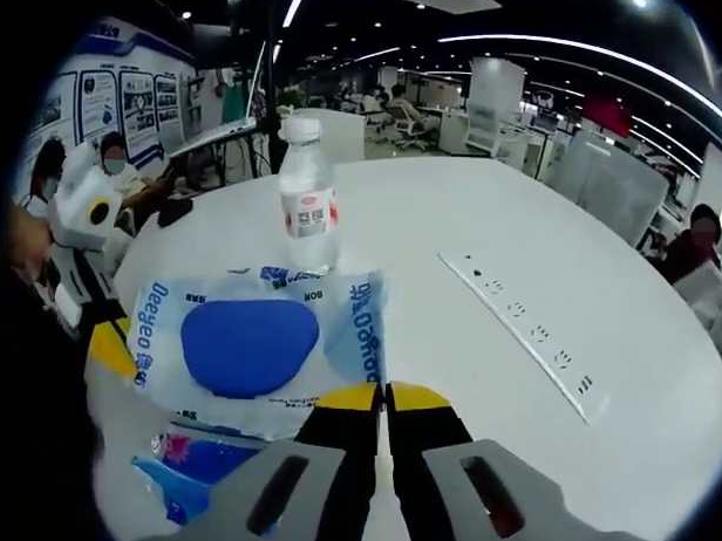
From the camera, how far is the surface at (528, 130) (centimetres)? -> Estimated at 258 centimetres.
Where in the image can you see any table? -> (544, 245)
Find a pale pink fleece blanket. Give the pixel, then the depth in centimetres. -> I don't see the pale pink fleece blanket anywhere in the frame.
